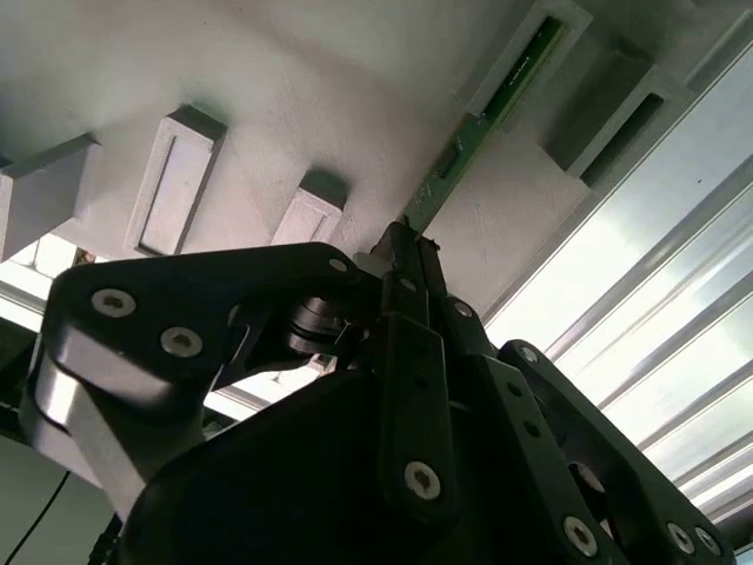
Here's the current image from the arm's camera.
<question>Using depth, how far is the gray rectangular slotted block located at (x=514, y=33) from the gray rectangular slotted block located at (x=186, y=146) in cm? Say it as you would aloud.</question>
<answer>eleven centimetres</answer>
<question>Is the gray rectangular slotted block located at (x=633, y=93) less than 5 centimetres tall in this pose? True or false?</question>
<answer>true</answer>
